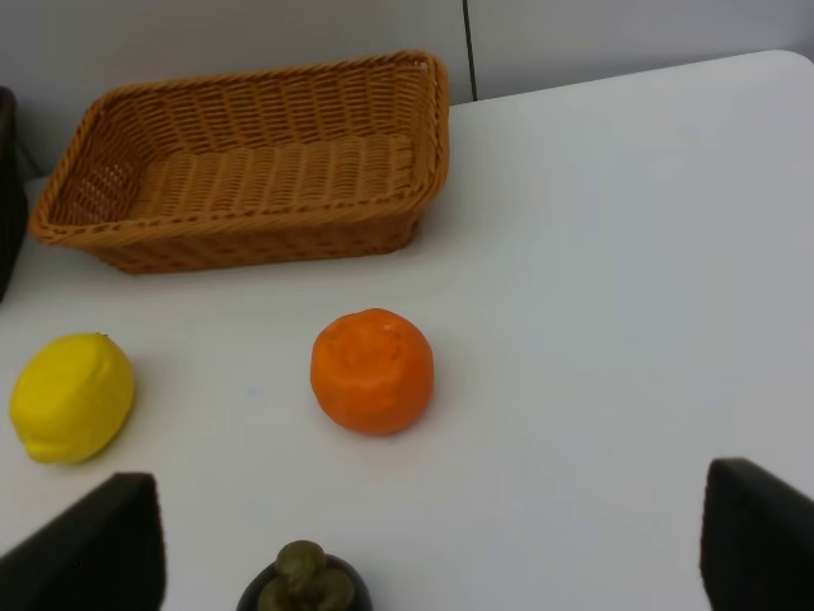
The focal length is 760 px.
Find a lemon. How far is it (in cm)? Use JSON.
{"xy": [71, 396], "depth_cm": 43.8}
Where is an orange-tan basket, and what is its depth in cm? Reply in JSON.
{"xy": [241, 241], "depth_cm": 52.3}
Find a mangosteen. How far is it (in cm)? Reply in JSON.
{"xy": [305, 579], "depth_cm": 33.6}
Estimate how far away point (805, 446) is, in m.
0.40
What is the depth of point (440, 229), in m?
0.55
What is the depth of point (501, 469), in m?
0.42
